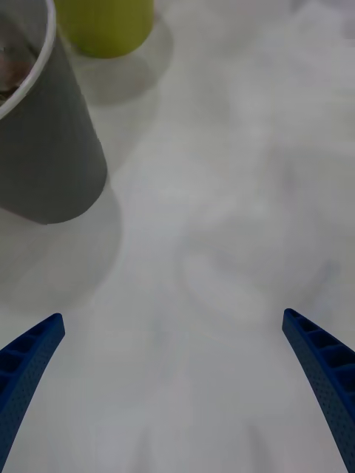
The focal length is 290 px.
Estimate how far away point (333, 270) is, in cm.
37.8
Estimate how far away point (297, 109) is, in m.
0.44
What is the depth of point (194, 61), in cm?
47.4
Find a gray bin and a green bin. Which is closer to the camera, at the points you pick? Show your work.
Gray bin: pixel (44, 148), depth ≈ 25.6 cm
Green bin: pixel (107, 26), depth ≈ 43.3 cm
Comparison: 25.6 < 43.3
Answer: gray bin
